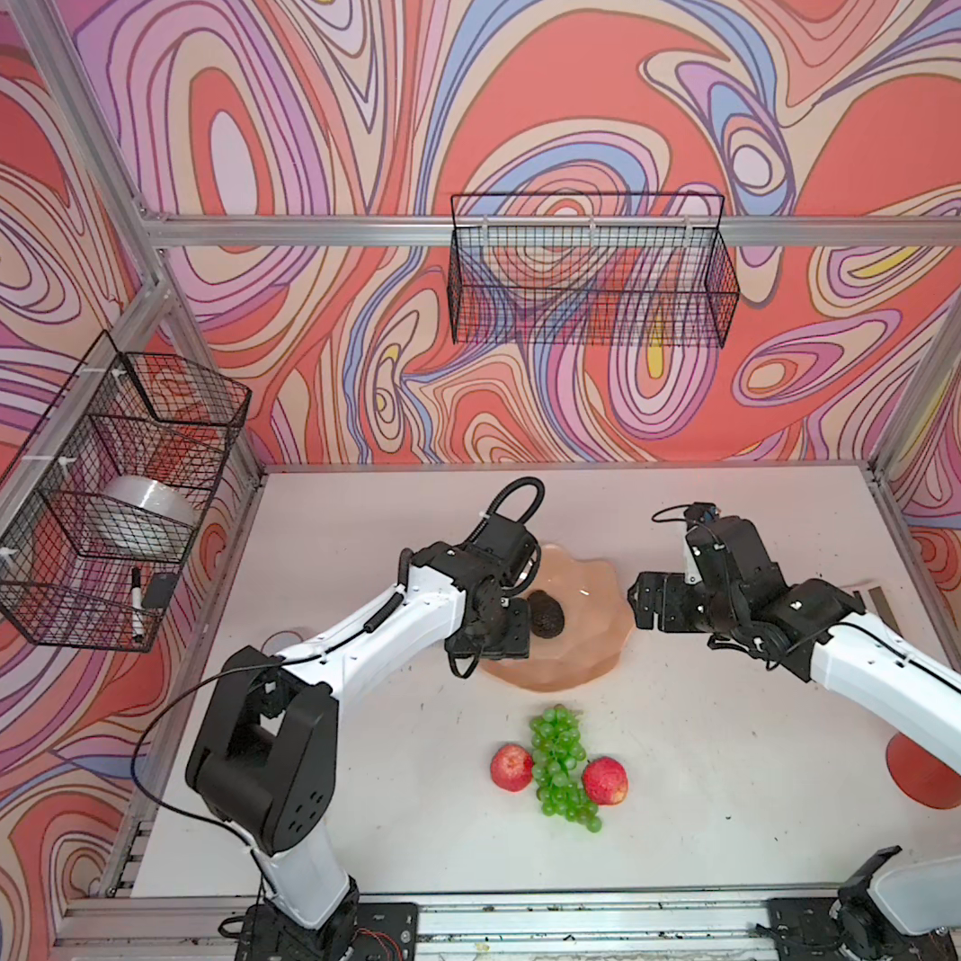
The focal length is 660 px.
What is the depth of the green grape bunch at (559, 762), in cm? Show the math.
Actual span ≈ 13.9 cm
Edges: (547, 706), (571, 819)
Span in the image = sqrt((571 - 547)^2 + (819 - 706)^2) = 116 px
Distance = focal length * actual span / span in the image = 660 * 13.9 / 116 = 79.1 cm
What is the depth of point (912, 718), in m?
0.50
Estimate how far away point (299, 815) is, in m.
0.48
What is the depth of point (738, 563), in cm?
61.9
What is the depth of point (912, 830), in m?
0.83
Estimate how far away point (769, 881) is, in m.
0.79
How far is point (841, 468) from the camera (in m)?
1.27
